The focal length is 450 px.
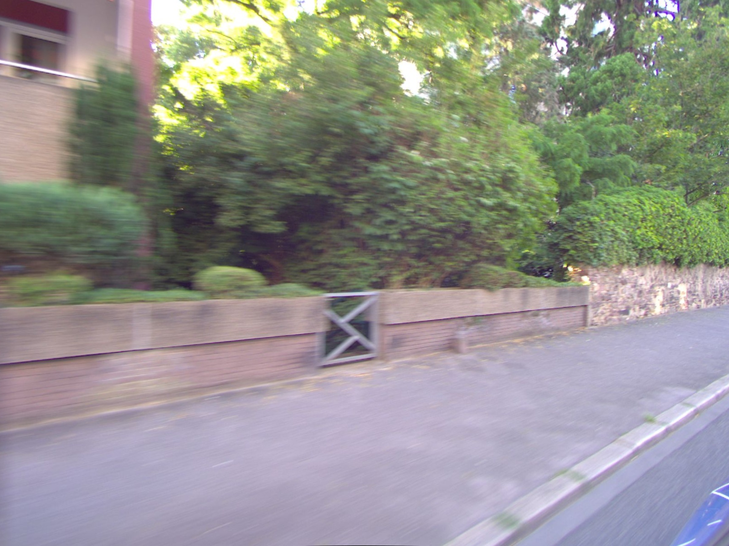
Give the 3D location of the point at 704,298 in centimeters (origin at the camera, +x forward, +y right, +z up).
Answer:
(1561, 1171, -86)

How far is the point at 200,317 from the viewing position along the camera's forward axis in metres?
4.33

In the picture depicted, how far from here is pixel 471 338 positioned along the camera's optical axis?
7233mm

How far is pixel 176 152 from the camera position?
18.9 feet

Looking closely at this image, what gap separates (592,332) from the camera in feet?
29.5

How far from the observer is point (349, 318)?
22.2 ft

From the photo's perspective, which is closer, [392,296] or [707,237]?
[392,296]

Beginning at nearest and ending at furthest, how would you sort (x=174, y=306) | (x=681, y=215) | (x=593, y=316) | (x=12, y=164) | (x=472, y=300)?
1. (x=174, y=306)
2. (x=12, y=164)
3. (x=472, y=300)
4. (x=593, y=316)
5. (x=681, y=215)

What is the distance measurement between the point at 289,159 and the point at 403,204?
5.22 feet

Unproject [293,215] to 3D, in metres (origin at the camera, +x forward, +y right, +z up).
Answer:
(7.10, -1.12, 0.87)

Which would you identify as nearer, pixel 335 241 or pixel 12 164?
pixel 12 164

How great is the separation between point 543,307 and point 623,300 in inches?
145

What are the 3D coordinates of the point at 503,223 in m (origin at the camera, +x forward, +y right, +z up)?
(7.23, 2.23, 0.77)

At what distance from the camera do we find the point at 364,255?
6.59 meters

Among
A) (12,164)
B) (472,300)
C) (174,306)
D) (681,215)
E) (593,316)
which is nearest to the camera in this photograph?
(174,306)

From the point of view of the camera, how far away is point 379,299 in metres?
6.06

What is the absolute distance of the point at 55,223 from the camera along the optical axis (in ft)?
11.7

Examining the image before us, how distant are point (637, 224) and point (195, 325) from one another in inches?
415

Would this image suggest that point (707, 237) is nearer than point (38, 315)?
No

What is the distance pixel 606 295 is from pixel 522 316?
346 cm

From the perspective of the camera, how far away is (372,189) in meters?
6.18

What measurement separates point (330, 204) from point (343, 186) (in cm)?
41

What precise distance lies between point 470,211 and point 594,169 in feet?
33.5
